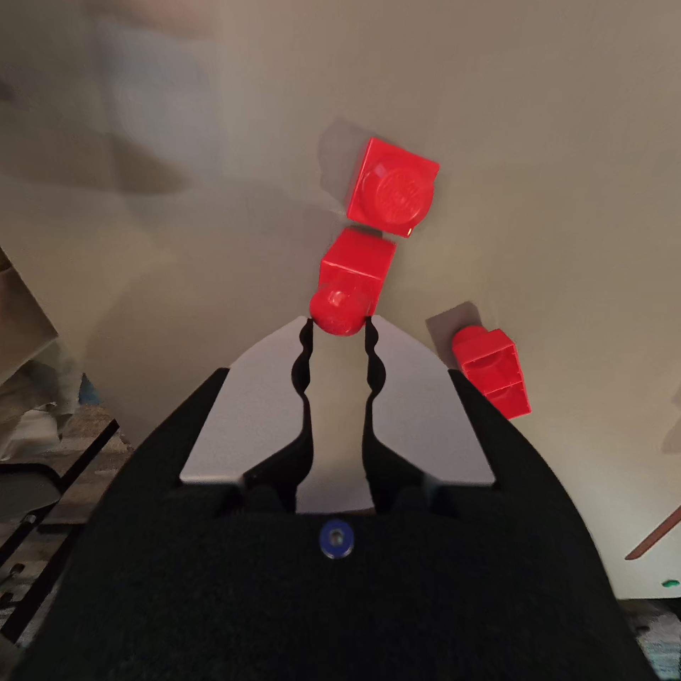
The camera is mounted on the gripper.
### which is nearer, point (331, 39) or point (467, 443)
point (467, 443)

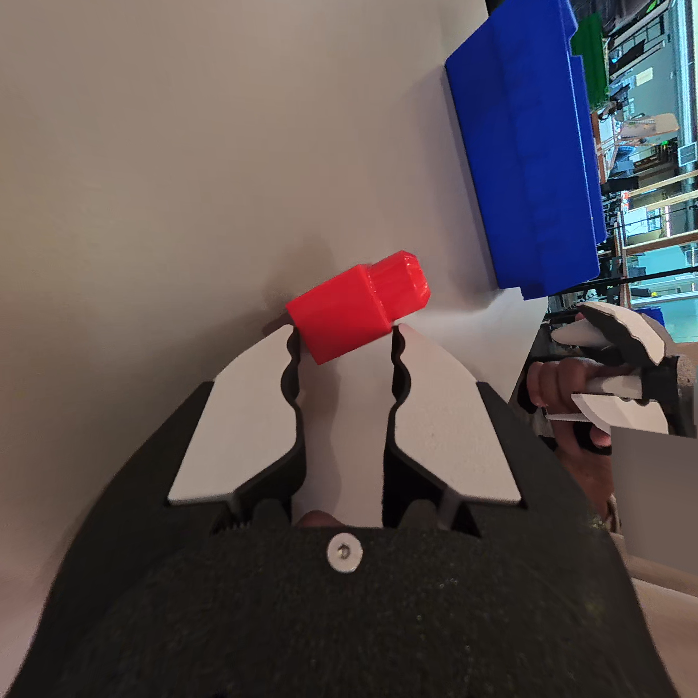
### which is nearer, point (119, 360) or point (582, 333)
point (119, 360)

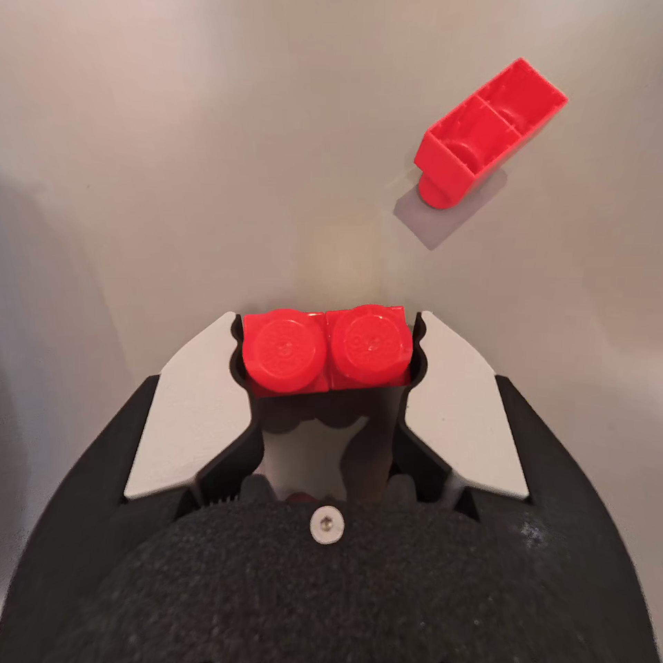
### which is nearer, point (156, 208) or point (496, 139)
point (496, 139)

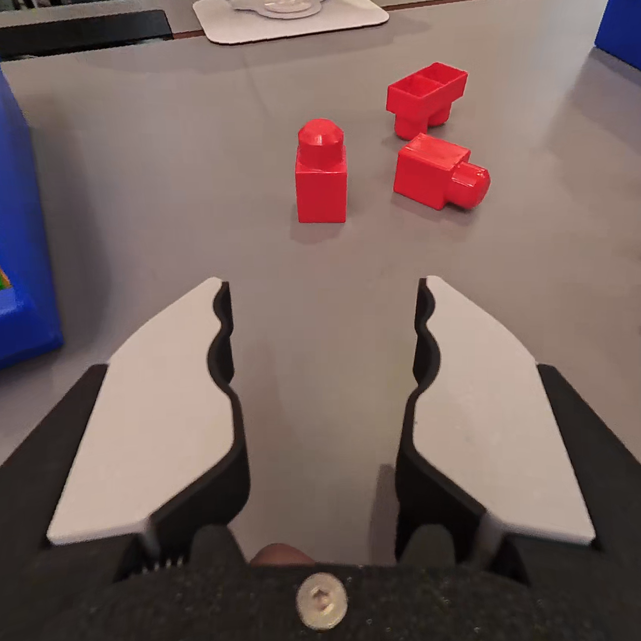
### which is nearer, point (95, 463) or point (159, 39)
point (95, 463)

